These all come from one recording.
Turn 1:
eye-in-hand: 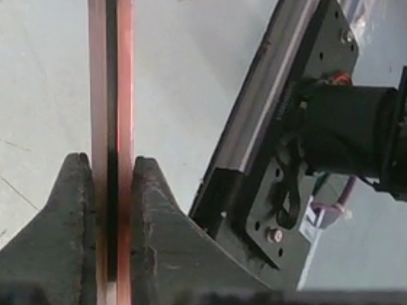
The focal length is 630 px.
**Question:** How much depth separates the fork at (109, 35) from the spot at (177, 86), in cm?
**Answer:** Approx. 24.1 centimetres

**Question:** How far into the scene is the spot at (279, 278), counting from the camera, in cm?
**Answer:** Approx. 45.6 centimetres

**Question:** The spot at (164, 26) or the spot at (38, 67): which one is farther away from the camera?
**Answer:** The spot at (164, 26)

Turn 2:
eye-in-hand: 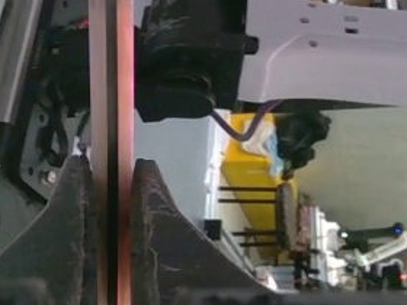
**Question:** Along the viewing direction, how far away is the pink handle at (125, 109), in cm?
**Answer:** Approx. 11.9 centimetres

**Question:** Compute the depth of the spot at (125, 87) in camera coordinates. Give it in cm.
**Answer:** Approx. 11.7 centimetres

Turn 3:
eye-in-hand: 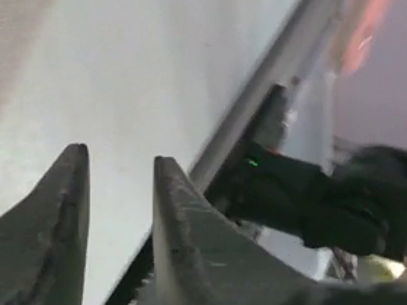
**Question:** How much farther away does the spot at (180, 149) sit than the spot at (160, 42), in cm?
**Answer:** Approx. 6.7 centimetres

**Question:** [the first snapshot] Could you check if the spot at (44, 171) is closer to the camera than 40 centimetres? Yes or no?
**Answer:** Yes

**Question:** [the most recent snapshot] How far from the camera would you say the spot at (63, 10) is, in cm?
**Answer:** Approx. 27.6 centimetres

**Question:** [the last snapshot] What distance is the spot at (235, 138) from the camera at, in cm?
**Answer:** Approx. 51.8 centimetres

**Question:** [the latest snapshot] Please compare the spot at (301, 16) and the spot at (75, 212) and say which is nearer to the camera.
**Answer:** The spot at (75, 212)

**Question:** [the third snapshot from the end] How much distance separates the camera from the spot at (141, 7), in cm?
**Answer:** Approx. 32.1 centimetres

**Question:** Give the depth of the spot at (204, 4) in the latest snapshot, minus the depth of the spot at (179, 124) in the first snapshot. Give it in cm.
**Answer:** 5.4 centimetres

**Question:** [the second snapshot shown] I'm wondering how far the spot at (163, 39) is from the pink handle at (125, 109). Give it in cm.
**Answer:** Approx. 27.9 centimetres

